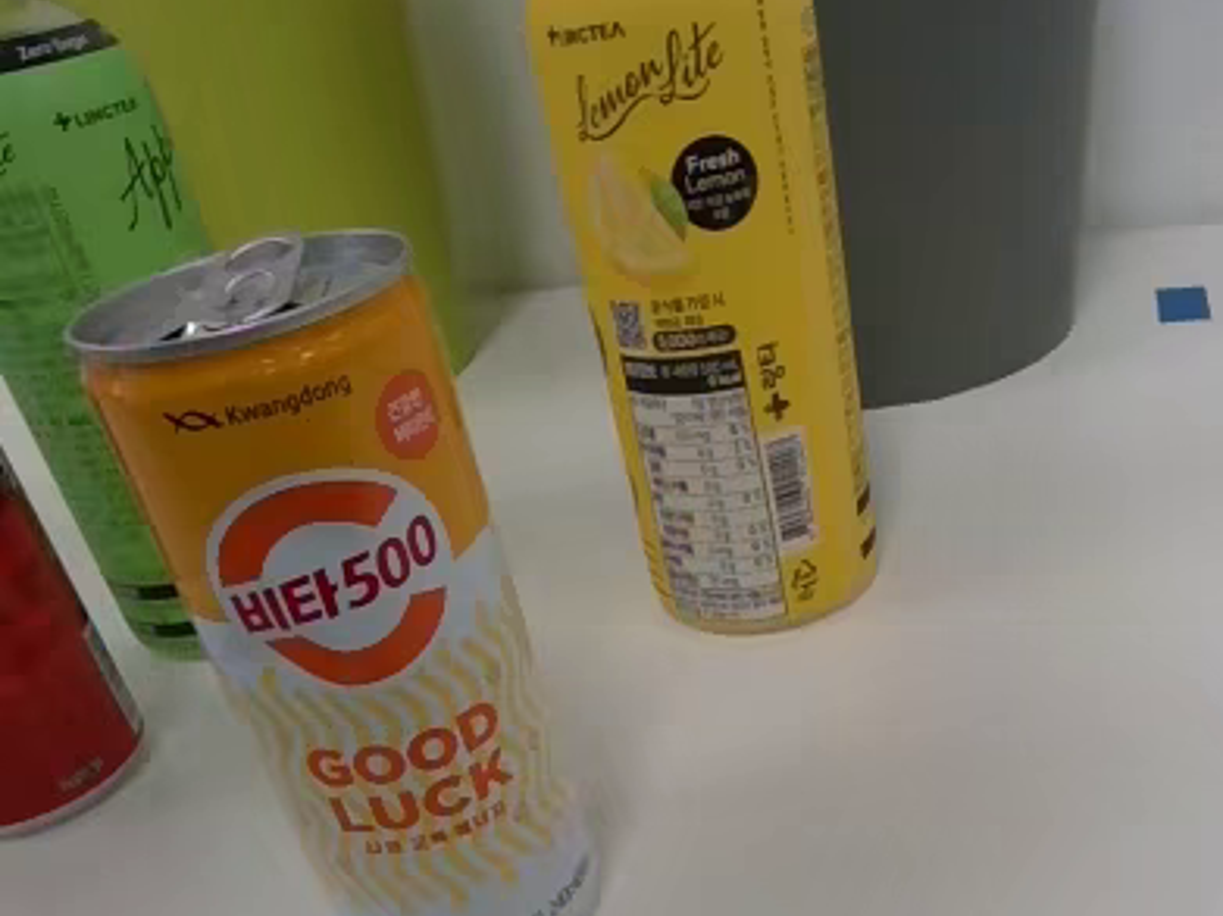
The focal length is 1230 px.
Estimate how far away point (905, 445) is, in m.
0.41
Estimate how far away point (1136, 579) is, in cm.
32.1
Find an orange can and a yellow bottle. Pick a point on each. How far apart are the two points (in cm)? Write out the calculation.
Orange can: at (311, 470), depth ≈ 17.5 cm
Yellow bottle: at (674, 45), depth ≈ 24.7 cm
Gap in the image plane ≈ 10.7 cm
Depth gap = 24.7 - 17.5 = 7.2 cm
Straight-line distance = √(gap in the image plane² + depth gap²) = √(10.7² + 7.2²) = 12.9 cm
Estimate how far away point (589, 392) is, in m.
0.50
